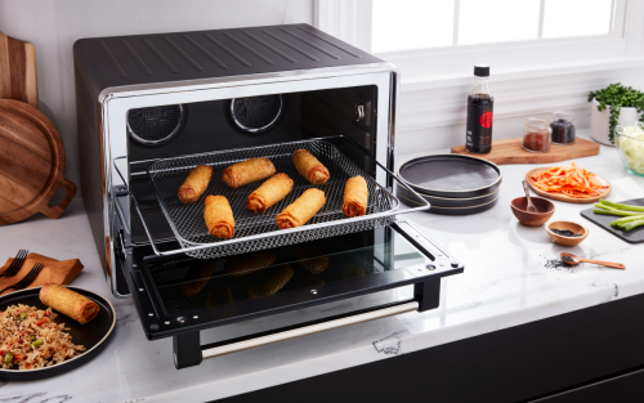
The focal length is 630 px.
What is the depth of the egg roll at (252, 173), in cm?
118.6
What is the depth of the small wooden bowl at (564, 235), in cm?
128.2
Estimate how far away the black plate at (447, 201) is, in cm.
139.2
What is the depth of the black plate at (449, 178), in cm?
150.7
